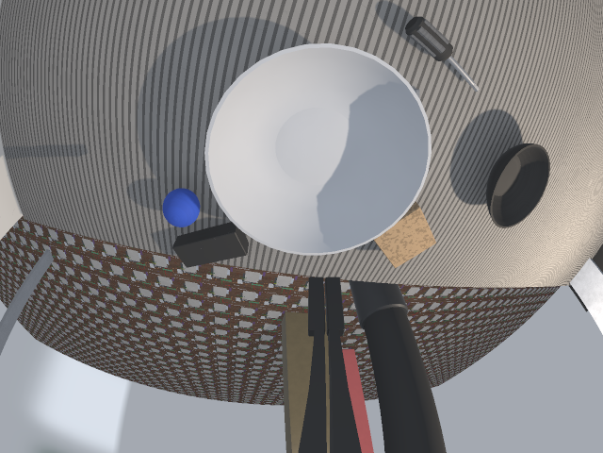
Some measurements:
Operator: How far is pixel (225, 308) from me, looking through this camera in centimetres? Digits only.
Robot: 151.7
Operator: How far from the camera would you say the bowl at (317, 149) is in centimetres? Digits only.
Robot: 22.0
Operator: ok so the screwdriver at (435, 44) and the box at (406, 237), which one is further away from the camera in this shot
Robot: box
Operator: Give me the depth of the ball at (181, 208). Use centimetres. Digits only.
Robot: 21.0
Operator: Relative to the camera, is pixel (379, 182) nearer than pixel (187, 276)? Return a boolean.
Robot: True
